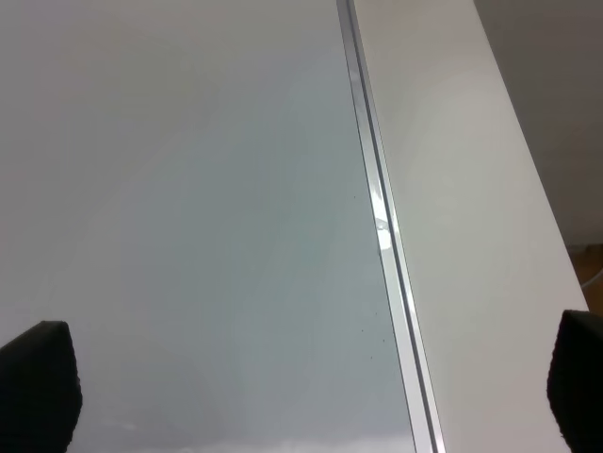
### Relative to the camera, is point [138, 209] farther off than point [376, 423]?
Yes

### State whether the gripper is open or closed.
The gripper is open.

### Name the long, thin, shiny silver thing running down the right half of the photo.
a metallic strip

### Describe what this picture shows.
Two black gripper fingertips are spread apart in front of a smooth, pale grey surface with a shiny metallic strip and a whitish panel beside it.

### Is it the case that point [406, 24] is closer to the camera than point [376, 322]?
No

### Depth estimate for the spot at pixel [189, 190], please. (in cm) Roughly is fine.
Around 48 cm

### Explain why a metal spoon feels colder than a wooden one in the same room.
Metal conducts heat away from your hand faster than wood does.

